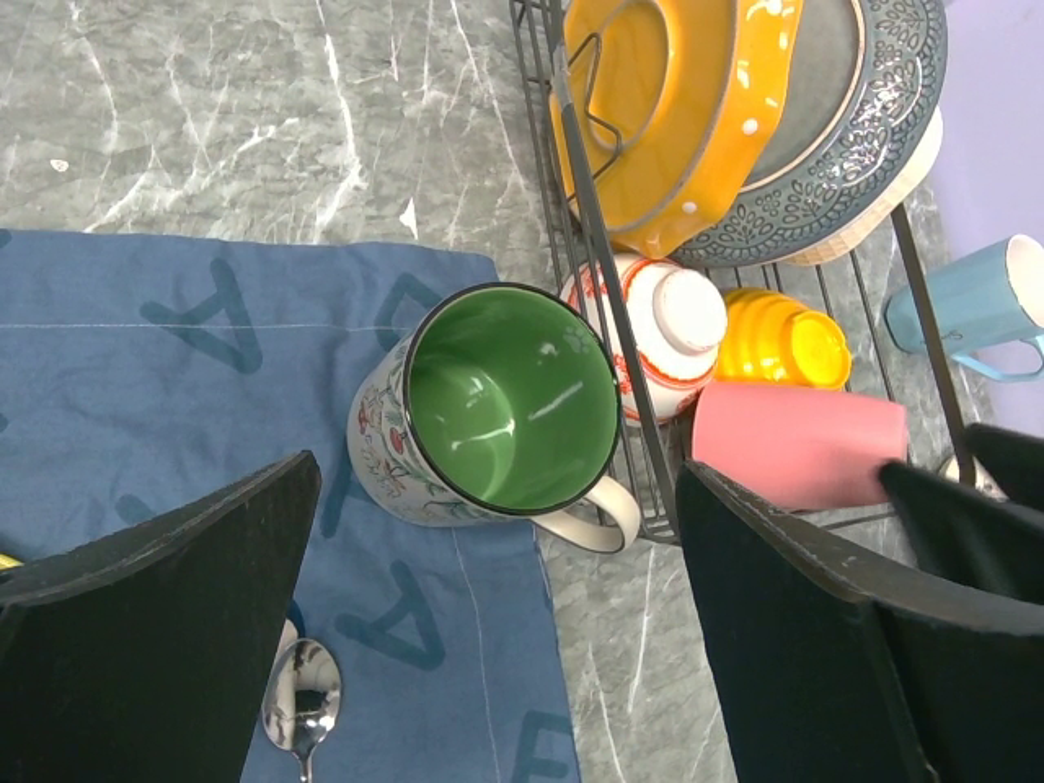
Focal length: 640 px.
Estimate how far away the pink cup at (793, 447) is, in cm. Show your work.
True size ≈ 11.1 cm
Endpoints: (694, 440), (904, 455)
Size in pixels = sqrt((904 - 694)^2 + (455 - 440)^2) = 211 px
Distance from the camera = focal length * true size / size in pixels = 640 * 11.1 / 211 = 33.7 cm
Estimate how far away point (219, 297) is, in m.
0.325
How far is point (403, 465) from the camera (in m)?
0.265
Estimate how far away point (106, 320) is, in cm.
29.9
